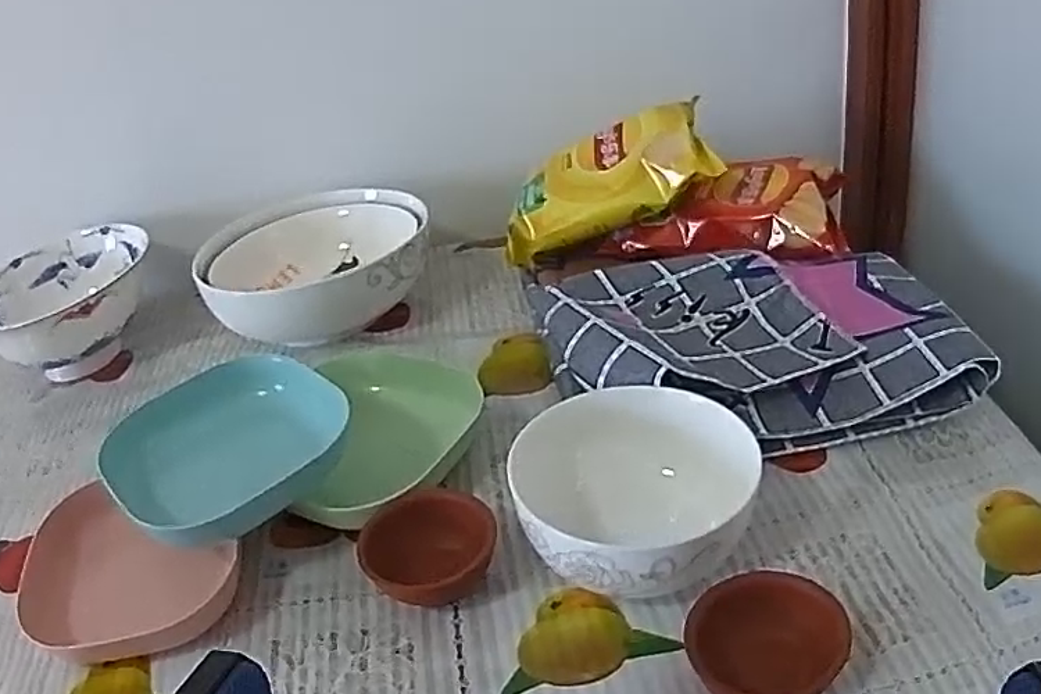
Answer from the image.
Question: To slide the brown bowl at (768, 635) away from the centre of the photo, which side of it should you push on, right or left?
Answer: Left.

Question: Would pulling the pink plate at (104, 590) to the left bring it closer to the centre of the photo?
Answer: No.

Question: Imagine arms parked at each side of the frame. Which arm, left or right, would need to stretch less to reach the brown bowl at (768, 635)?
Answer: Right.

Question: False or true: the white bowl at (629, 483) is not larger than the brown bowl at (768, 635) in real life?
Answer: False.

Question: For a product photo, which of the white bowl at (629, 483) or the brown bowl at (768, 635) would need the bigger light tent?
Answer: The white bowl.

